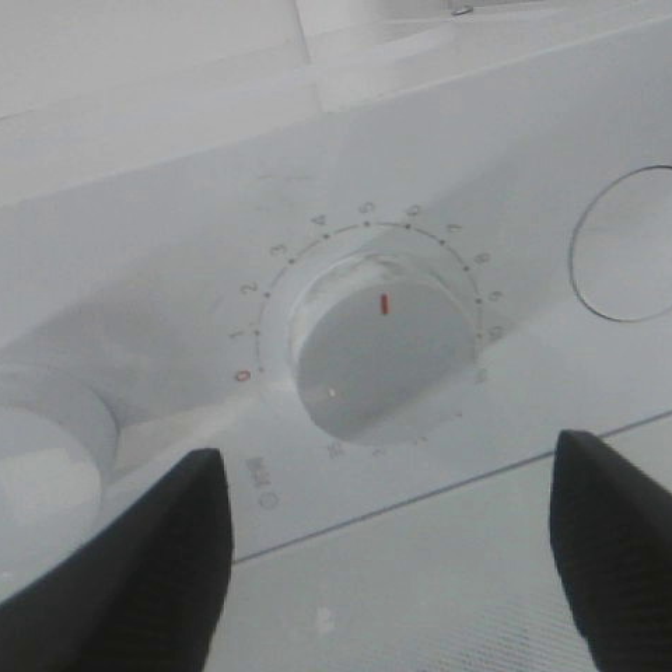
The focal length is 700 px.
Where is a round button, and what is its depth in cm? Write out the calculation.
Pixel: (644, 238)
Edges: (627, 321), (658, 167)
Size in the image = sqrt((658 - 627)^2 + (321 - 167)^2) = 157 px
True size ≈ 3.4 cm
Depth = focal length * true size / size in the image = 700 * 3.4 / 157 = 15.2 cm
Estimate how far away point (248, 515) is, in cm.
15.6
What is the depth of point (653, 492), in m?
0.096
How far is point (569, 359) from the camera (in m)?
0.159
